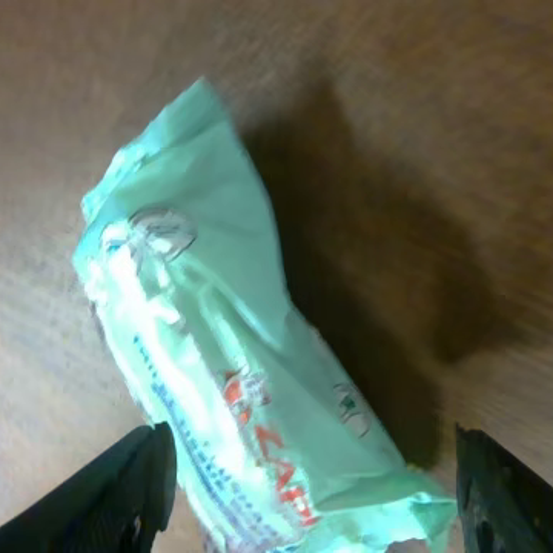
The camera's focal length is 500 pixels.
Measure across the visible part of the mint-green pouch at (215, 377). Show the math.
Actual size ~ 4.3 cm
Endpoints: (148, 417), (307, 324)
Size in pixels = sqrt((307 - 148)**2 + (417 - 324)**2) = 184 px
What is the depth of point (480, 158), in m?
0.097
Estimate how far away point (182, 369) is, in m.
0.102
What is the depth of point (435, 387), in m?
0.116
